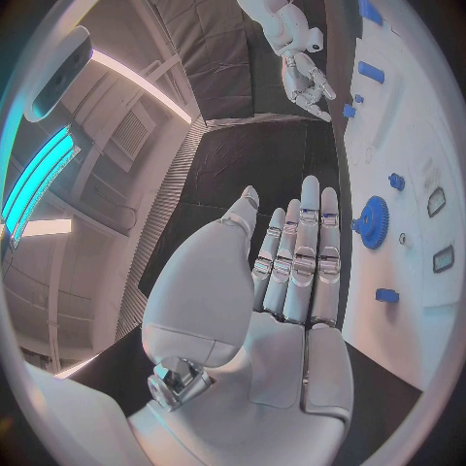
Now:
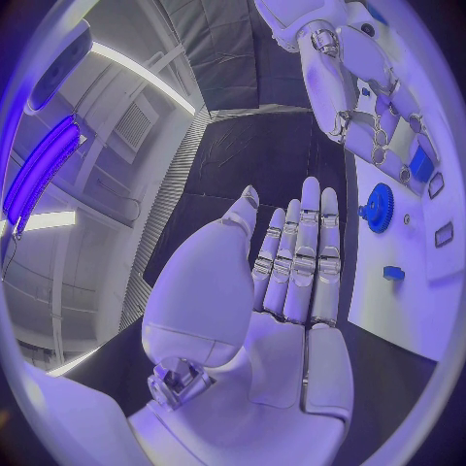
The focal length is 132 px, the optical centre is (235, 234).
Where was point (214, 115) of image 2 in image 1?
[209, 124]
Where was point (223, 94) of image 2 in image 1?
[219, 103]
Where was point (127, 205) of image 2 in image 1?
[123, 213]
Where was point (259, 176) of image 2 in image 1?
[254, 185]
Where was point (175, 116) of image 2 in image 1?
[171, 125]
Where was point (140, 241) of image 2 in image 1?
[136, 250]
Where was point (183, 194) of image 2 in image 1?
[179, 203]
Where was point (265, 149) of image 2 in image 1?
[260, 158]
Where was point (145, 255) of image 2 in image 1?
[140, 265]
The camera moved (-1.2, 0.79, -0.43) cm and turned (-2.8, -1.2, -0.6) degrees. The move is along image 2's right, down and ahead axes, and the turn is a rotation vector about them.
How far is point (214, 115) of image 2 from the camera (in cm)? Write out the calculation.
In image 1: (209, 124)
Lens distortion: too large to triangulate
Depth by eye ~ 138.4 cm
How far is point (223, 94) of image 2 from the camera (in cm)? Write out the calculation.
In image 1: (219, 103)
Lens distortion: small
Without the rotation = (219, 103) rotated by (2.8, 1.2, 0.6) degrees = (223, 90)
Parallax in y = 90 - 94 = -4 px, too small to triangulate
Depth by eye ~ 107.2 cm
